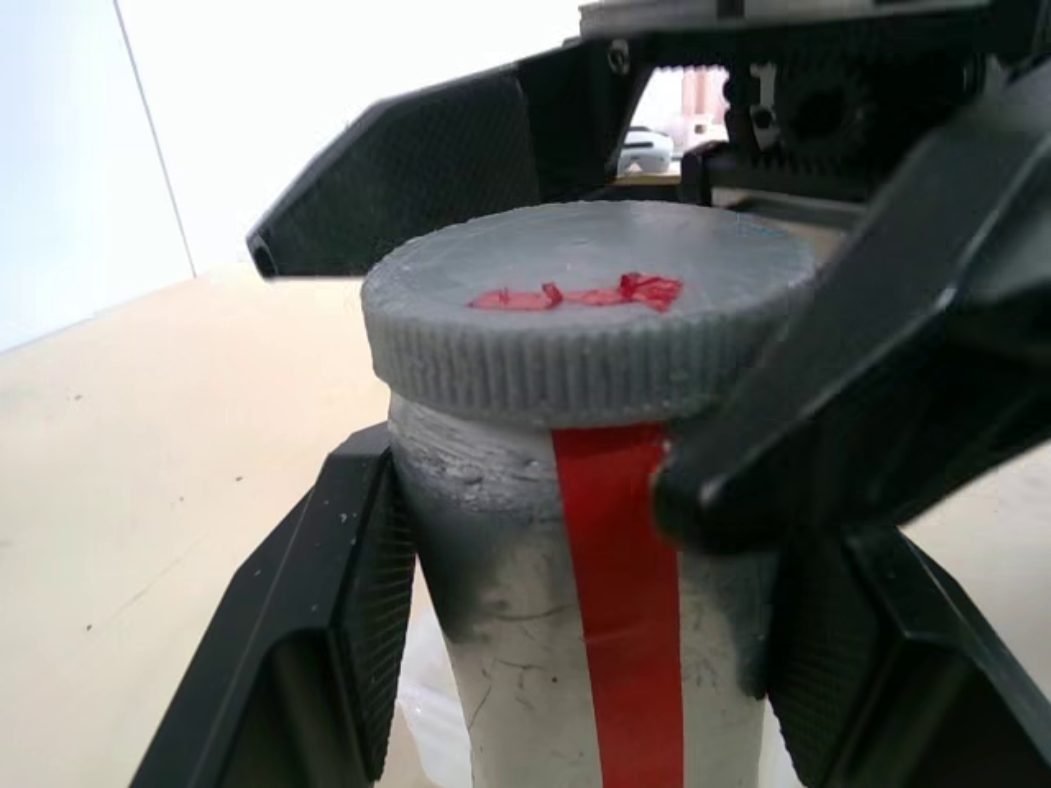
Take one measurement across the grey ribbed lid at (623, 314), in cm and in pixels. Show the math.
Actual size: about 4.1 cm
Edge pixels: (365, 314), (787, 314)
Size in the image = 787 - 365 = 422 px
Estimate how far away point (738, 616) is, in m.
0.07
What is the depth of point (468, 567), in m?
0.07
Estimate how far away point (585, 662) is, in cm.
6.8
